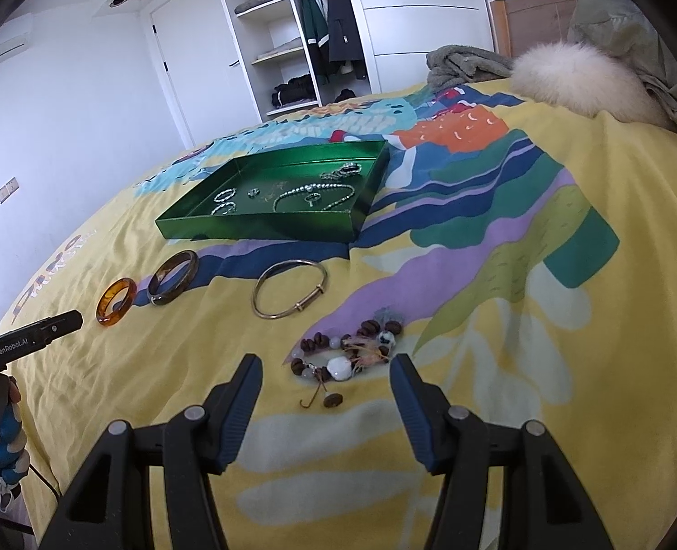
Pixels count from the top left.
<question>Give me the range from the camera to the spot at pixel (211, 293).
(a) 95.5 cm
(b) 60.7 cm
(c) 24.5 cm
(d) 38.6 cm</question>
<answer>c</answer>
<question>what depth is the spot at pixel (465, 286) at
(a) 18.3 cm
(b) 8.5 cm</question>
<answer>a</answer>
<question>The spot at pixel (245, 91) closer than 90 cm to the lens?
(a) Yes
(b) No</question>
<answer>b</answer>
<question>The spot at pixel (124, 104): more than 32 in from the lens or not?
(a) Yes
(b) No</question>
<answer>a</answer>
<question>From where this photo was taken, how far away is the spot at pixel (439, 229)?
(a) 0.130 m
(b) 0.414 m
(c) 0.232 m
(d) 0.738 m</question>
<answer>c</answer>
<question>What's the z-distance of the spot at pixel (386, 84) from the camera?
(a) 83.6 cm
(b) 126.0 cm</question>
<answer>b</answer>
